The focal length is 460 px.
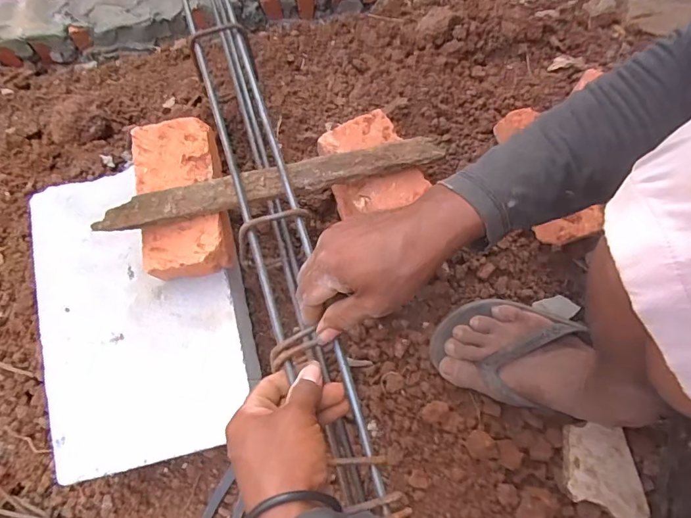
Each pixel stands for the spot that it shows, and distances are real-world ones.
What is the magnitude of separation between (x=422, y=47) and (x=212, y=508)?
61.7cm

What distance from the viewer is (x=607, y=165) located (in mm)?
320

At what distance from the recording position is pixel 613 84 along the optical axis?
32.0 centimetres

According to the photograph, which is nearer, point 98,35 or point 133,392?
point 133,392

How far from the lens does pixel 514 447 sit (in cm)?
51.5

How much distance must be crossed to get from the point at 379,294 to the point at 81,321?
1.058ft

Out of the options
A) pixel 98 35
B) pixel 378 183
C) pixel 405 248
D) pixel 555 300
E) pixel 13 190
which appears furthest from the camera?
pixel 98 35

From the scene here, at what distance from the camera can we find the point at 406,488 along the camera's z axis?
51.5 centimetres

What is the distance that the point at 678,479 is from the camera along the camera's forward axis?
1.689 feet

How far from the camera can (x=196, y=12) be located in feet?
3.409

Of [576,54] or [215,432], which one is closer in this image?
[215,432]

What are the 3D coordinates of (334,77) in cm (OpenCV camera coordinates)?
(-1.5, -26.3, 67.3)

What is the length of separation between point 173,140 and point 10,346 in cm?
32.0

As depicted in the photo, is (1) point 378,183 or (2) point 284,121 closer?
(1) point 378,183

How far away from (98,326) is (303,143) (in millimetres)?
323

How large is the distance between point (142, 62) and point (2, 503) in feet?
2.368

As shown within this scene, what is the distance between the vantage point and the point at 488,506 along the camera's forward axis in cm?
51.6

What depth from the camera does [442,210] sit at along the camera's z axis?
0.326m

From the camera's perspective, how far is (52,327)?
46.8cm

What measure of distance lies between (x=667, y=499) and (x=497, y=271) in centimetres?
30.8

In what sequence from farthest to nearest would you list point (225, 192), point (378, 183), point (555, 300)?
point (555, 300) > point (378, 183) > point (225, 192)

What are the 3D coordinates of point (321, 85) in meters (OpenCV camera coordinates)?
(-0.034, -0.252, 0.671)

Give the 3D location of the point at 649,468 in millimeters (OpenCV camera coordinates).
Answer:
(339, 233, 516)
